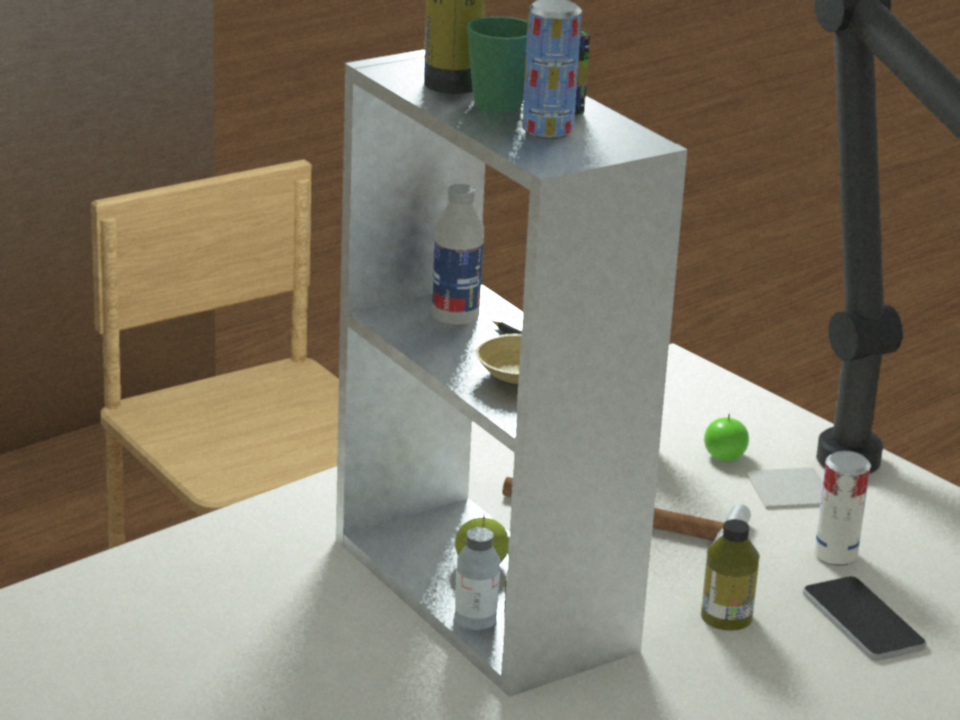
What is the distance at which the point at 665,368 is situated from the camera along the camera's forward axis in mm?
2435

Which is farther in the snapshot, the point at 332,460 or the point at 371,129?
the point at 332,460

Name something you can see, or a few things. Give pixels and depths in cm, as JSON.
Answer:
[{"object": "bottle", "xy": [477, 581], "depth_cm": 256.1}]

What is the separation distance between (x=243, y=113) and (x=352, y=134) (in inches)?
166.86

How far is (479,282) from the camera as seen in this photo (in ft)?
8.574

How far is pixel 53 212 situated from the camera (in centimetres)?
468.0

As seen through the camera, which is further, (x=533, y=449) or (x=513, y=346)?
(x=513, y=346)

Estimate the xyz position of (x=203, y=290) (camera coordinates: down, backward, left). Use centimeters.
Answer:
(-12.3, -407.1, 49.1)

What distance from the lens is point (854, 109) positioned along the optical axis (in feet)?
9.362

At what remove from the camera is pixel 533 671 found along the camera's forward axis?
8.235ft

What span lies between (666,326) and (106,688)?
2.366ft

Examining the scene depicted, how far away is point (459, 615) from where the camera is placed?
2591 millimetres

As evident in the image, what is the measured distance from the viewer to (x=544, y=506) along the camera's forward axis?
95.18 inches

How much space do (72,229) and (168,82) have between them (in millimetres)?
364

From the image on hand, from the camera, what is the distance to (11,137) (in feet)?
14.914

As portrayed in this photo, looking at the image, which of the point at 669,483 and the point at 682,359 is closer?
the point at 669,483

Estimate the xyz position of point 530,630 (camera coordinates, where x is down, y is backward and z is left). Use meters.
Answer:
(0.293, -2.481, -0.055)

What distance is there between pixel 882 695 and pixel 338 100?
14.899ft
